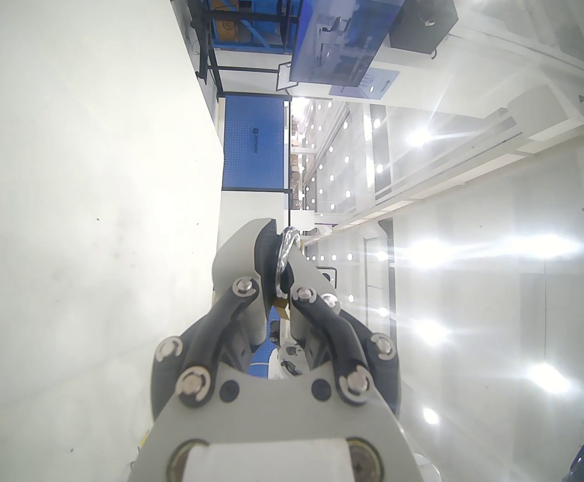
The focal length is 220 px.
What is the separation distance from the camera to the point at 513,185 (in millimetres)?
3214

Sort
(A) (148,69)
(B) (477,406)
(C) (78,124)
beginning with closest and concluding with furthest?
(C) (78,124) < (A) (148,69) < (B) (477,406)

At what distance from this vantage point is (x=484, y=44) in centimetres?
234.5

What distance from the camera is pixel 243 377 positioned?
64mm

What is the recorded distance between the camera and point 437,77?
2619 millimetres

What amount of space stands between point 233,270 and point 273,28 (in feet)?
9.376

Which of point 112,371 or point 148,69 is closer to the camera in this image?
point 112,371

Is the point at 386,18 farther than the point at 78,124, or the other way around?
the point at 386,18

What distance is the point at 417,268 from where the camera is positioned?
426.4cm

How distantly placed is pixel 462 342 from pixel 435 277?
1170 mm

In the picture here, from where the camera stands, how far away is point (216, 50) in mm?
2440

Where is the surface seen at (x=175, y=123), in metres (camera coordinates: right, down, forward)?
(-0.165, -0.182, 0.328)

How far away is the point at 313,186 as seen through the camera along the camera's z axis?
657.2 centimetres

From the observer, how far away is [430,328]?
13.099 feet

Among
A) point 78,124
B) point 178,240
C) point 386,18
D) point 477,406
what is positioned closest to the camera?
point 78,124

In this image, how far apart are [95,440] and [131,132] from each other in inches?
11.87

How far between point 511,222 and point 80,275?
4867mm

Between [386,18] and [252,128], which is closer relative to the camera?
[386,18]

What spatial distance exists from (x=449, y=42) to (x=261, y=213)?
3.151 meters

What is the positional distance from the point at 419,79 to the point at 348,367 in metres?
3.770

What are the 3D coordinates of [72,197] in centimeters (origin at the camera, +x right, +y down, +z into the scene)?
(-15.8, -3.3, 15.5)

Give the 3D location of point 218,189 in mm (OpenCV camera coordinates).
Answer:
(-195, -156, 657)

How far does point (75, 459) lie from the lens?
0.154 meters
